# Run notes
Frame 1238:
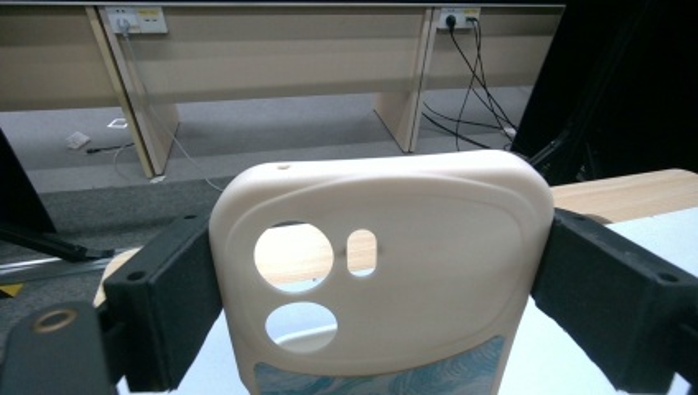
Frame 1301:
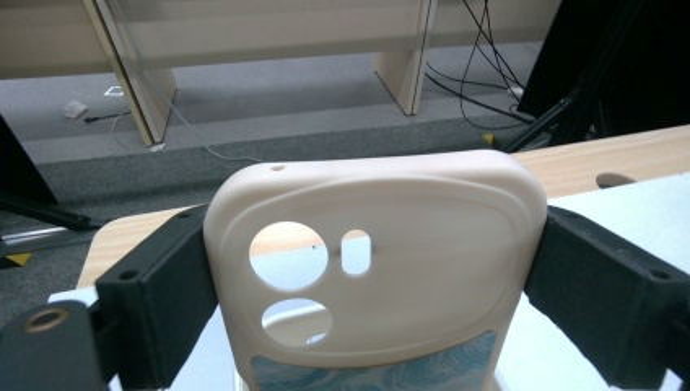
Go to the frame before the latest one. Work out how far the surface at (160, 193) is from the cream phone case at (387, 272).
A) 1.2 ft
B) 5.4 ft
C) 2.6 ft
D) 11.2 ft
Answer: B)
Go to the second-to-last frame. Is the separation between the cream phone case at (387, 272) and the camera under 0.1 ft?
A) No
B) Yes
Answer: A)
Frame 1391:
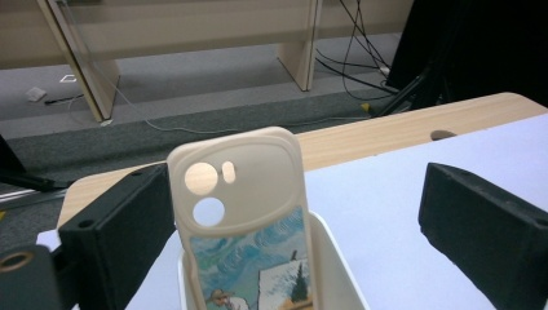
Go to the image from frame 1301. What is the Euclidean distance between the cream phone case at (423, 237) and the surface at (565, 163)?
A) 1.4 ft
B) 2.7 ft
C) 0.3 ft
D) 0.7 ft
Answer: A)
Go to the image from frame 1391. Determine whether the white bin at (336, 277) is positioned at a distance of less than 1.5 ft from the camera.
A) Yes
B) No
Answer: A)
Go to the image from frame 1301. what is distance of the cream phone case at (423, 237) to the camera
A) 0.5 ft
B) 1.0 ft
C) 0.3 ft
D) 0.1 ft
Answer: C)
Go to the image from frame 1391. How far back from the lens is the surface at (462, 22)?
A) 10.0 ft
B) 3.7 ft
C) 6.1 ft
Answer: B)
